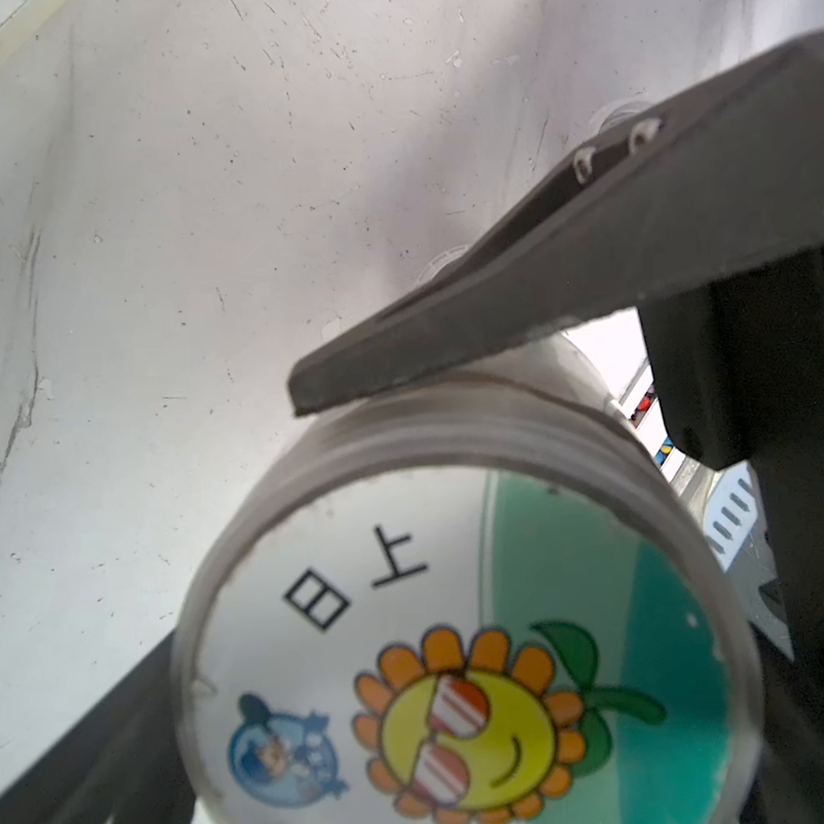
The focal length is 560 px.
Q: Find the offset of the sunflower-lidded jar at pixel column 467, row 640 from the fingertip point, expressed in the gripper frame.
A: 0.000 meters left, 0.019 meters up and 0.012 meters back to get there.
